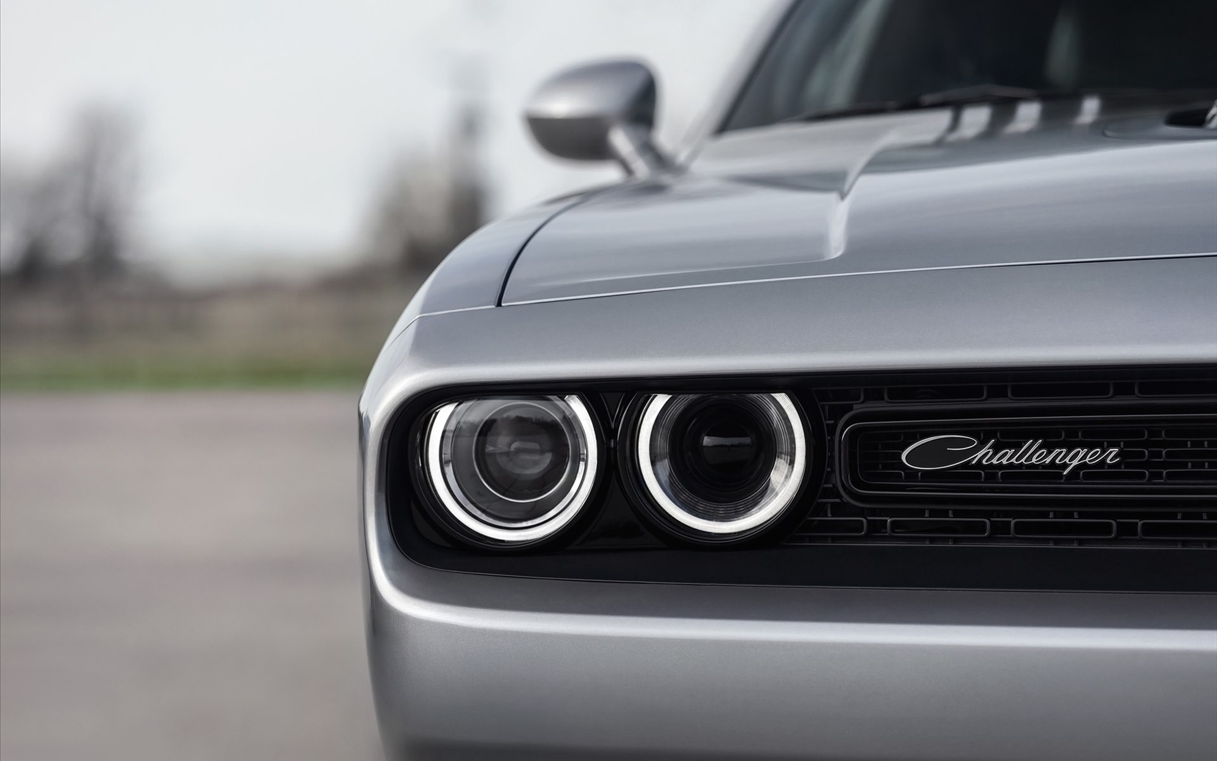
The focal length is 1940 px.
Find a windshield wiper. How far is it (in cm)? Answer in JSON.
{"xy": [931, 101], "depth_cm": 294.2}
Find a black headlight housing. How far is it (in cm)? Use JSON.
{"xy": [601, 470], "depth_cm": 187.4}
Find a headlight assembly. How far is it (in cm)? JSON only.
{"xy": [510, 467], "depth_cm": 189.1}
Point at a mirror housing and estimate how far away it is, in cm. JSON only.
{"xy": [599, 116], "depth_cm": 315.1}
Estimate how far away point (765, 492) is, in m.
1.863
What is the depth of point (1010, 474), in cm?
181.3
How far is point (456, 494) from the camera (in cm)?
189.6
